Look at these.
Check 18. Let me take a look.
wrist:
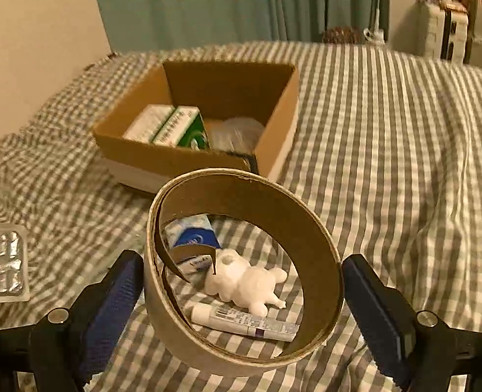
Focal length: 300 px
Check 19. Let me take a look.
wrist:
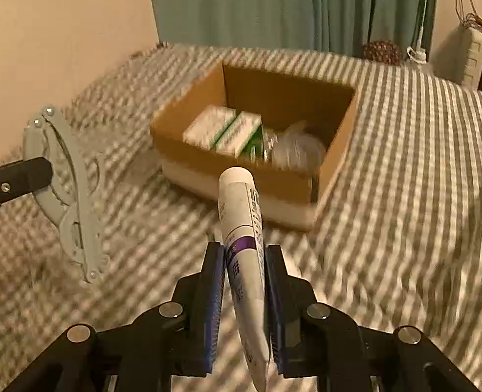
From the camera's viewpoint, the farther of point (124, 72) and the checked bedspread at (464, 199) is point (124, 72).
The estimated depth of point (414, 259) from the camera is 29.7 cm.
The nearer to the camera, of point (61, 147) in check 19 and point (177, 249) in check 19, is point (61, 147) in check 19.
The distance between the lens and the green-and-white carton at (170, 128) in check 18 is 32.8 cm.
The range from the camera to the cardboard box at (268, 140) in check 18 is 29.1 cm.
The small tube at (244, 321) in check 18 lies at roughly 23.0 cm from the camera.
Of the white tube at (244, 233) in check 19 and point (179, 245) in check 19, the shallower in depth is the white tube at (244, 233) in check 19.
